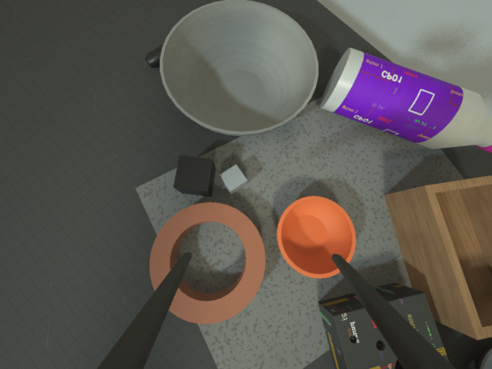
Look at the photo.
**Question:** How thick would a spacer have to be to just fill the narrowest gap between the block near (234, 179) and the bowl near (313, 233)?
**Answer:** 5 cm

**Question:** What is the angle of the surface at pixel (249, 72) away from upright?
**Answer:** 85°

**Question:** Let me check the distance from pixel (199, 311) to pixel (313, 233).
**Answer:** 14 cm

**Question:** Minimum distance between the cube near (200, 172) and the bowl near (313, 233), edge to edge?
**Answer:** 8 cm

